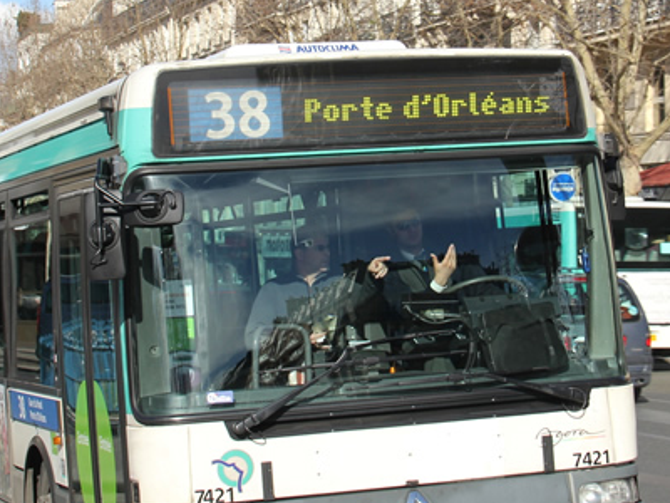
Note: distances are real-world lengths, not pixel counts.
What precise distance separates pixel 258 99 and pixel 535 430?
72.0 inches

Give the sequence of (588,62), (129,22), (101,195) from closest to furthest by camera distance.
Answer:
(101,195), (588,62), (129,22)

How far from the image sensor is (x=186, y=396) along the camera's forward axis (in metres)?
6.32

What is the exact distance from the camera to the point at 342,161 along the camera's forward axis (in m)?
6.68

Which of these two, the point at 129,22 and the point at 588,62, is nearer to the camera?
the point at 588,62

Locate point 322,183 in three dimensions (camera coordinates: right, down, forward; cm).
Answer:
(-5, -29, 662)

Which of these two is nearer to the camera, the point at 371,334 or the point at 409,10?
the point at 371,334

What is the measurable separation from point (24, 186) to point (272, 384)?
268 cm

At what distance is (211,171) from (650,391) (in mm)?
16547

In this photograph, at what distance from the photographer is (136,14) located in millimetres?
54663

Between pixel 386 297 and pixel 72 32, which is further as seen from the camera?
pixel 72 32

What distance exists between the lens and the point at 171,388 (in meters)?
6.32

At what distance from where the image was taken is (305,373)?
21.1 ft

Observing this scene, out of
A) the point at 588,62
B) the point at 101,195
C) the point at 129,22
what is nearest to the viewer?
the point at 101,195

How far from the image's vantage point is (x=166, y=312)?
6363mm

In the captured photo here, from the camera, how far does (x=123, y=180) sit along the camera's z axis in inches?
252

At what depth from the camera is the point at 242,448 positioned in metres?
6.30

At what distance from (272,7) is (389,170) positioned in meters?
36.3

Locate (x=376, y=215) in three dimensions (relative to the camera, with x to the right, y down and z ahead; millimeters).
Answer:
(173, -154, 6636)

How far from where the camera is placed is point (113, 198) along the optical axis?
6.16m

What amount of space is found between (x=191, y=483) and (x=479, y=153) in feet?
6.29

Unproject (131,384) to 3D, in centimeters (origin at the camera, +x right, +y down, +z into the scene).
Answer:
(-84, 55, 640)

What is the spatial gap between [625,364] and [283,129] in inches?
72.7
